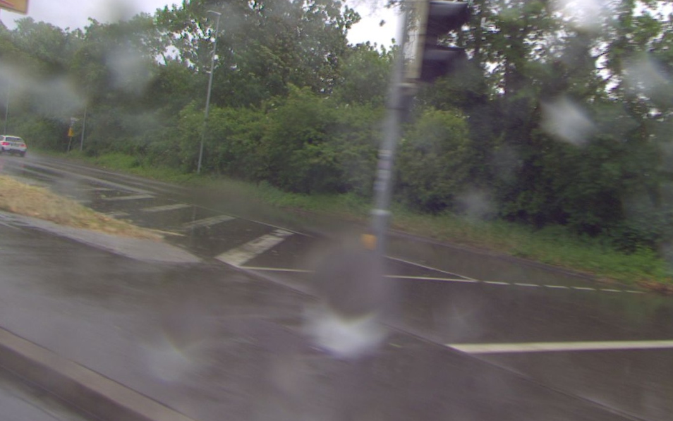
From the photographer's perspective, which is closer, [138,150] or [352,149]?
[352,149]

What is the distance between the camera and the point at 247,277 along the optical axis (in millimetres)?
8910

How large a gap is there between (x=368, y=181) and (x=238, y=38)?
18202mm

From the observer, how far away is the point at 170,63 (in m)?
50.6

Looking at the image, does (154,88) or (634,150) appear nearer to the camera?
(634,150)

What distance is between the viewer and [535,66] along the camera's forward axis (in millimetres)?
15831

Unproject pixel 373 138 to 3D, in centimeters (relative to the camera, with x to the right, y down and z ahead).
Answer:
(148, -272, 2434)

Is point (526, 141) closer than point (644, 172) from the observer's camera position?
No

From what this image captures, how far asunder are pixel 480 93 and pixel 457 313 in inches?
259

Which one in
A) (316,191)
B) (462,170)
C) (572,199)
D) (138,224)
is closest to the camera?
(138,224)

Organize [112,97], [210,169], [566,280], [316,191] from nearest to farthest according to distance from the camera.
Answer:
[566,280]
[316,191]
[210,169]
[112,97]

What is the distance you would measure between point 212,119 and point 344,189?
36.7 feet

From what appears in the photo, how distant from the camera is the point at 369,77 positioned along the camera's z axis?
33024 millimetres

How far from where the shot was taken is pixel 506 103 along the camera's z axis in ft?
64.6

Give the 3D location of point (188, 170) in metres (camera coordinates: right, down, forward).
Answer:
(-8.02, -2.09, 34.90)

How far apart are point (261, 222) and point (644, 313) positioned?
52.7ft

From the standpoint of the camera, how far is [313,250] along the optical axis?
2453 cm

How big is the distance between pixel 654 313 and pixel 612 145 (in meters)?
4.16

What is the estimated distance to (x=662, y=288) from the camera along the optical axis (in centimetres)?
1309

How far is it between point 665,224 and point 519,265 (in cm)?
371

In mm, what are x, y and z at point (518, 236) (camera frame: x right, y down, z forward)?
(4859, 678, 16314)

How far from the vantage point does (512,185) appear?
1839 cm

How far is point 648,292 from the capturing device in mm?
13047
